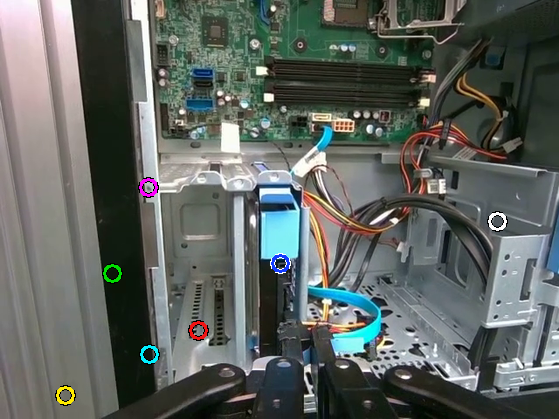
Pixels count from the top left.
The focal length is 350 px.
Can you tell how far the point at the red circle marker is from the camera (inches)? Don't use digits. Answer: Ten inches
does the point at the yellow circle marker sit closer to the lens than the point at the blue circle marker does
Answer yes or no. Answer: No
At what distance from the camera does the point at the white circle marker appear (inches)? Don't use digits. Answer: Ten inches
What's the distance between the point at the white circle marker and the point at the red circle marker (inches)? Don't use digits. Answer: Nine inches
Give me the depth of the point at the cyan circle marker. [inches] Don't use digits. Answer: Seven inches
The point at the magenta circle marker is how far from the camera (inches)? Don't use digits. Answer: Six inches
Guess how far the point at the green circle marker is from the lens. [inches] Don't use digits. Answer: Six inches
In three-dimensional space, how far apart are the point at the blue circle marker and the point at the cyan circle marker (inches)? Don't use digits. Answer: Three inches
